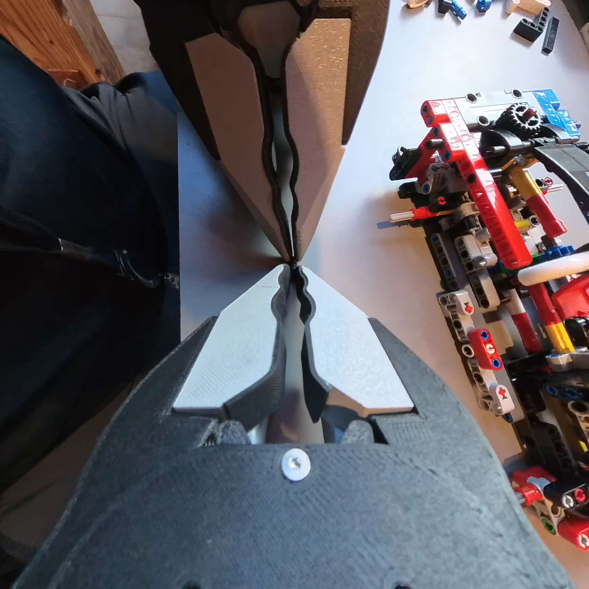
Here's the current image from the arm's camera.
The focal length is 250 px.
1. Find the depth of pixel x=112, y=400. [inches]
I'd say 8.0 in.
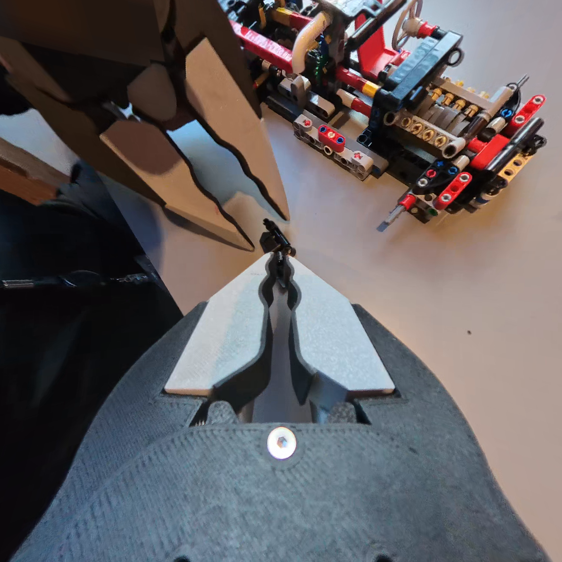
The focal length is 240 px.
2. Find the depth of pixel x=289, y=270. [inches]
I'd say 4.8 in.
